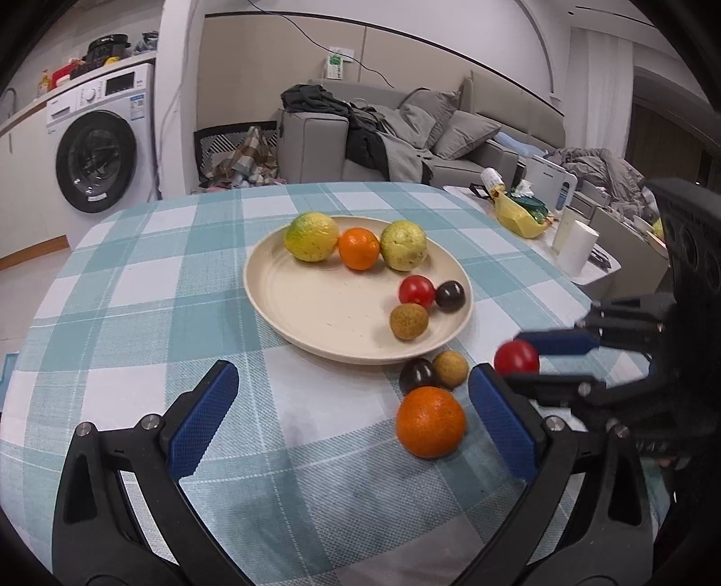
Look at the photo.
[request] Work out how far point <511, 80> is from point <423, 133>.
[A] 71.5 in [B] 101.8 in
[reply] [A]
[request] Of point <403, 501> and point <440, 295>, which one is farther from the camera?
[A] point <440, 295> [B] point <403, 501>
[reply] [A]
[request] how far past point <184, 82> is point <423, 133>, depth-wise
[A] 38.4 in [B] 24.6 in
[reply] [B]
